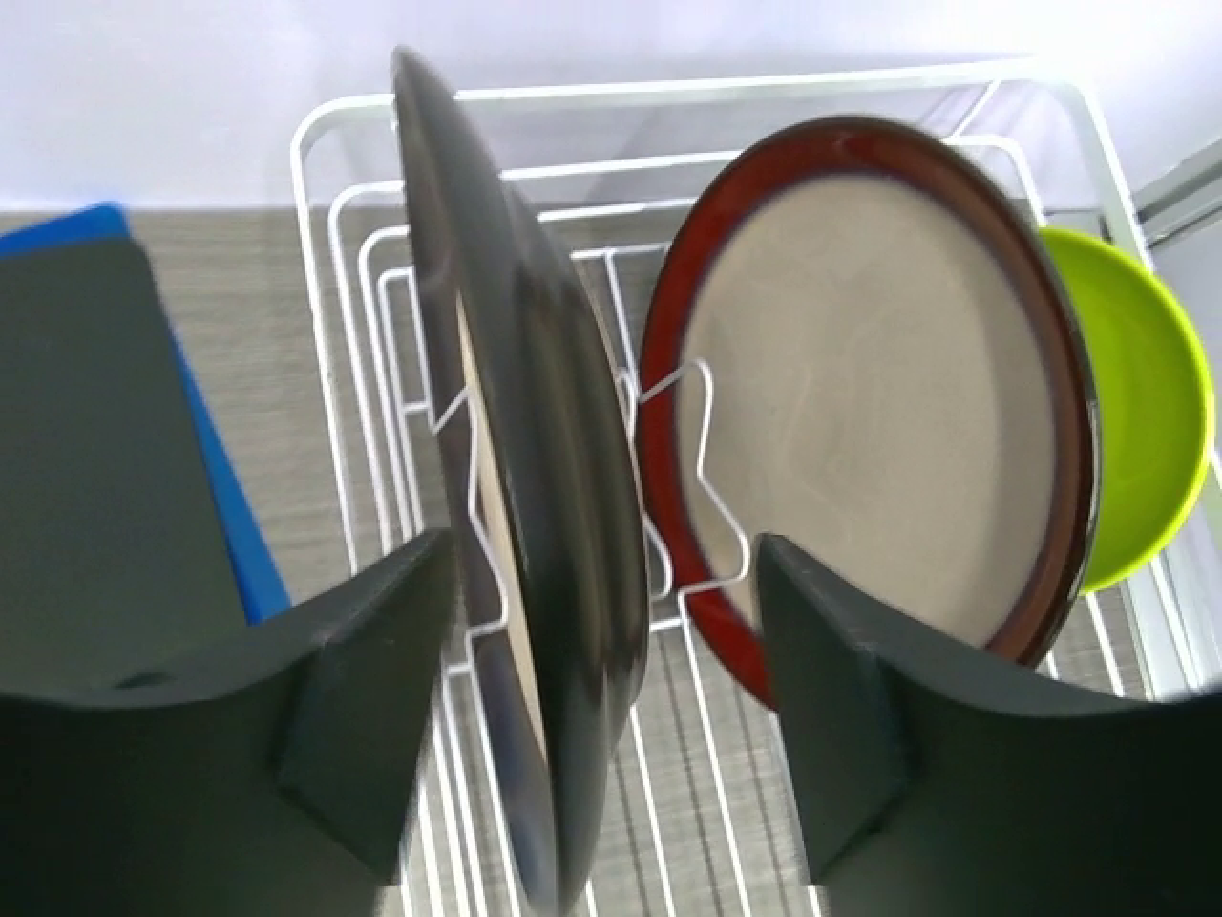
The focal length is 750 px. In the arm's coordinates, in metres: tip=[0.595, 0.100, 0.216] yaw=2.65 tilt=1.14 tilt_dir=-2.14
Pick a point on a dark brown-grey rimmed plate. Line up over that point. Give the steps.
Dark brown-grey rimmed plate: at (545, 533)
Going straight down, the gripper lands at: (536, 608)
Error right in the picture: about -0.013 m
Error up in the picture: about -0.003 m
Picture right, in the arm's axes = (cos(yaw), sin(yaw)) = (cos(2.65), sin(2.65)) = (-0.882, 0.472)
Picture up, in the arm's axes = (-sin(yaw), cos(yaw)) = (-0.472, -0.882)
Move = error right * picture right + error up * picture up = -0.013 * (-0.882, 0.472) + (-0.003) * (-0.472, -0.882) = (0.013, -0.003) m
Goal = tip + move = (0.595, 0.100) + (0.013, -0.003) = (0.608, 0.097) m
Distance to move = sqrt(0.013^2 + (-0.003)^2) = 0.013 m
Already lined up (within 0.02 m)? 0.013 < 0.02, so yes
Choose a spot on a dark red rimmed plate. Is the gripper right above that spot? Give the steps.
Dark red rimmed plate: at (879, 383)
Going straight down, the gripper lands at: (536, 608)
Error right in the picture: about 0.094 m
Error up in the picture: about 0.061 m
Picture right, in the arm's axes = (cos(yaw), sin(yaw)) = (cos(2.65), sin(2.65)) = (-0.882, 0.472)
Picture up, in the arm's axes = (-sin(yaw), cos(yaw)) = (-0.472, -0.882)
Move = error right * picture right + error up * picture up = 0.094 * (-0.882, 0.472) + 0.061 * (-0.472, -0.882) = (-0.112, -0.009) m
Goal = tip + move = (0.595, 0.100) + (-0.112, -0.009) = (0.483, 0.091) m
Distance to move = sqrt((-0.112)^2 + (-0.009)^2) = 0.112 m
Lined up (within 0.02 m)? 0.112 >= 0.02, so no
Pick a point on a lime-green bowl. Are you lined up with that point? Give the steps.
Lime-green bowl: at (1137, 421)
Going straight down, the gripper lands at: (536, 608)
Error right in the picture: about 0.206 m
Error up in the picture: about 0.062 m
Picture right, in the arm's axes = (cos(yaw), sin(yaw)) = (cos(2.65), sin(2.65)) = (-0.882, 0.472)
Picture up, in the arm's axes = (-sin(yaw), cos(yaw)) = (-0.472, -0.882)
Move = error right * picture right + error up * picture up = 0.206 * (-0.882, 0.472) + 0.062 * (-0.472, -0.882) = (-0.211, 0.043) m
Goal = tip + move = (0.595, 0.100) + (-0.211, 0.043) = (0.384, 0.143) m
Distance to move = sqrt((-0.211)^2 + 0.043^2) = 0.215 m
Lined up (within 0.02 m)? 0.215 >= 0.02, so no
